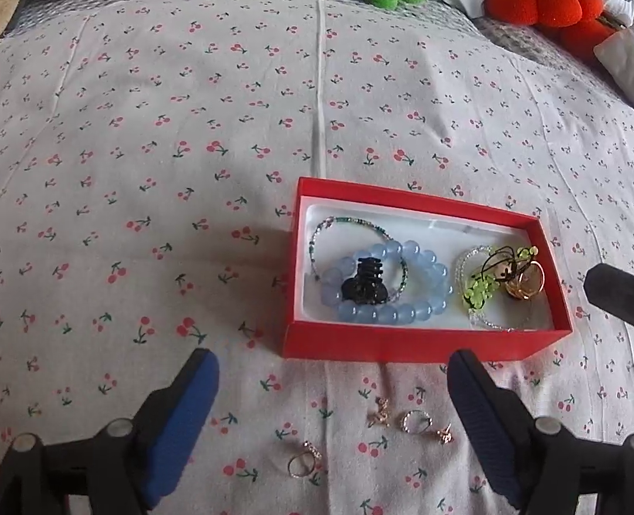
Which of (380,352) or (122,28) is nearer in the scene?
(380,352)

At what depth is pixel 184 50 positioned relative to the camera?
1.042ft

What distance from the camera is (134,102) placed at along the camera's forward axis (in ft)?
0.954

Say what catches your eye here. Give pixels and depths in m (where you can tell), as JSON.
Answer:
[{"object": "hoop", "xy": [415, 422]}, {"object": "stud", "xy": [444, 435], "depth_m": 0.192}, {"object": "charm", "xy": [380, 412], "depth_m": 0.196}, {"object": "bed", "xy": [112, 186], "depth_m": 0.246}, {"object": "box", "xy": [429, 341], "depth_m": 0.181}, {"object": "ring", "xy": [301, 464]}]

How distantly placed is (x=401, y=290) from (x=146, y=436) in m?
0.158

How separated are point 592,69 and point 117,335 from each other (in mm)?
986

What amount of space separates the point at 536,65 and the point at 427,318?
0.518 meters

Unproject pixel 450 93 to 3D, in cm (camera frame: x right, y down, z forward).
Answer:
(14.8, -18.5, 35.5)

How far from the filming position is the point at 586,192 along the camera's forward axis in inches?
13.65

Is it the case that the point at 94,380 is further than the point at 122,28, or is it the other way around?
the point at 122,28

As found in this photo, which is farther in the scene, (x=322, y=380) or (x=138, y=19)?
(x=138, y=19)

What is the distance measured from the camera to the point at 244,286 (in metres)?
0.221

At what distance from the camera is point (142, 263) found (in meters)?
0.215

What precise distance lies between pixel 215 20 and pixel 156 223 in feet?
0.865

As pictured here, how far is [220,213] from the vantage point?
0.246m

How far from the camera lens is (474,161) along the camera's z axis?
0.312 metres

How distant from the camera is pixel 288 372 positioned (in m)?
0.202

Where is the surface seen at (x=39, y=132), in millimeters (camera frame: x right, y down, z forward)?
(-285, -127, 271)
